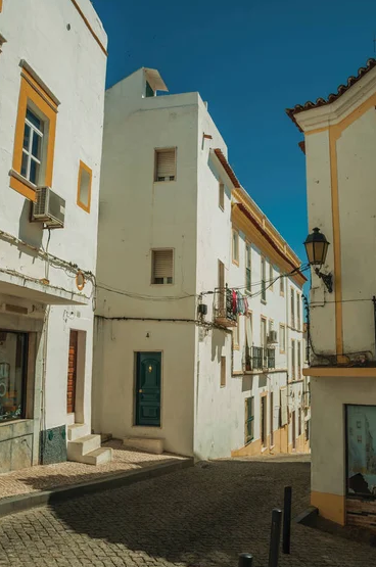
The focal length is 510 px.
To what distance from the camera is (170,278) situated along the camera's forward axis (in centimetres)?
1512

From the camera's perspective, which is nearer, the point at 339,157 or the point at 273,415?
the point at 339,157

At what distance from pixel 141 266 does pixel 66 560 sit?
10.2 m

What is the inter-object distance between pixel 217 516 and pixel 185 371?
20.9 feet

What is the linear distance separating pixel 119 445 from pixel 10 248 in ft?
24.4

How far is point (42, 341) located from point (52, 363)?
56 cm

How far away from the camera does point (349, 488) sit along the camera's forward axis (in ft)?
27.3

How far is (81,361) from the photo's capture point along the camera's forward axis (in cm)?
1160

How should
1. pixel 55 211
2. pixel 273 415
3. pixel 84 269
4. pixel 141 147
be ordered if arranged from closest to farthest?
pixel 55 211 < pixel 84 269 < pixel 141 147 < pixel 273 415

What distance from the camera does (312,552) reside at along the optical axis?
6.89 metres

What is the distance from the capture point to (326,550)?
7.03 metres

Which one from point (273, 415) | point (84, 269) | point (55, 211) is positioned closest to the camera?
point (55, 211)

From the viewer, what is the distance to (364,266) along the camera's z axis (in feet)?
28.7

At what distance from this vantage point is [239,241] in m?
20.5

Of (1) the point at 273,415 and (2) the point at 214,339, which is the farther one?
(1) the point at 273,415

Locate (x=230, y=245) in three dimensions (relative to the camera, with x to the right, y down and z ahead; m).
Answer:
(1.57, -1.40, 18.94)

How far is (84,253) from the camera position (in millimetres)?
11156

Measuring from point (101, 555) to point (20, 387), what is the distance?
4.40 metres

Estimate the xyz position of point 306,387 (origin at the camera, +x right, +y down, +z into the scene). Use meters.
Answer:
(7.57, 6.68, 32.85)

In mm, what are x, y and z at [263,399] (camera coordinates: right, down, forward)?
(3281, 5087, 22389)

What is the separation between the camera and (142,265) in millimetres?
15210

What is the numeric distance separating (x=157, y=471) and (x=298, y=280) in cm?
2292

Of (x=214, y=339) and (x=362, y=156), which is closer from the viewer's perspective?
(x=362, y=156)
